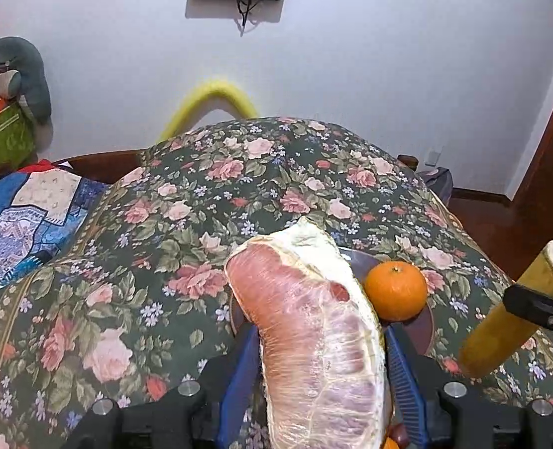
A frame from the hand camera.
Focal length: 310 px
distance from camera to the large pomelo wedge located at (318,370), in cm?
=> 9.8 cm
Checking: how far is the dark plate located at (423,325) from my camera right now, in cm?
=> 25.5 cm
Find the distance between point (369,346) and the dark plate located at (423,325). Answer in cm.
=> 19.6 cm
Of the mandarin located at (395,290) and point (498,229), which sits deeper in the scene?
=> point (498,229)
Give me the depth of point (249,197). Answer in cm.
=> 45.9 cm
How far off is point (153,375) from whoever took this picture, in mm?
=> 205 mm
